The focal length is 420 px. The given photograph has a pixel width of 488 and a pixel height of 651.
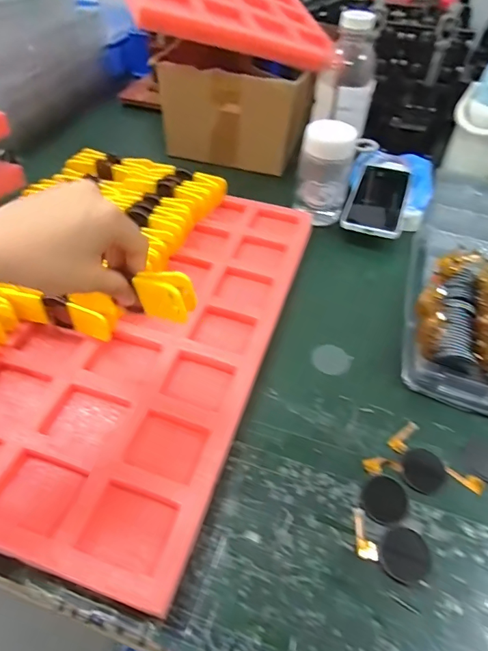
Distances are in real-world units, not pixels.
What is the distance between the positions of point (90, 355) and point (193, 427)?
134 mm

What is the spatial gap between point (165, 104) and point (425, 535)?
2.270 feet

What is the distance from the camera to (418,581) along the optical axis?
32.2cm

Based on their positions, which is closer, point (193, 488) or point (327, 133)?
point (193, 488)

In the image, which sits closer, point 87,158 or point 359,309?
point 359,309

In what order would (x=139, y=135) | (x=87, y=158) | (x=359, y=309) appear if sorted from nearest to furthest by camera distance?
(x=359, y=309) → (x=87, y=158) → (x=139, y=135)

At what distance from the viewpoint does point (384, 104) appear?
729 millimetres

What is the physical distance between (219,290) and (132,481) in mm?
233

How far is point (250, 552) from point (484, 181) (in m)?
0.682

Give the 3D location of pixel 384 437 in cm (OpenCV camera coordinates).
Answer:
(13.4, 10.7, 40.4)

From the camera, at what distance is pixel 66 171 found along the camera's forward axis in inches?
23.48

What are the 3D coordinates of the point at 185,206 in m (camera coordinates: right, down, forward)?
(-0.075, -0.152, 0.540)

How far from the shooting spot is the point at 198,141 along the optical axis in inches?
28.26

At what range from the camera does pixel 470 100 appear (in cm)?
64.1

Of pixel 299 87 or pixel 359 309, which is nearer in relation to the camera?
pixel 359 309

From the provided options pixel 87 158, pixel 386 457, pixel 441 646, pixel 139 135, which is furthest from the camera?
pixel 139 135

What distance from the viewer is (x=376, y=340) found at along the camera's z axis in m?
0.483

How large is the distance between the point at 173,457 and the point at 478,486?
0.269 metres

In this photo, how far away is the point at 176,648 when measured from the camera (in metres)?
0.290

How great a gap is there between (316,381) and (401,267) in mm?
238

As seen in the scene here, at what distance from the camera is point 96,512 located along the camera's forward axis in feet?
1.071

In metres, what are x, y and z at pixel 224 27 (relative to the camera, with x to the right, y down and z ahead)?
(-0.026, -0.392, 0.555)

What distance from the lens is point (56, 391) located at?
393 millimetres
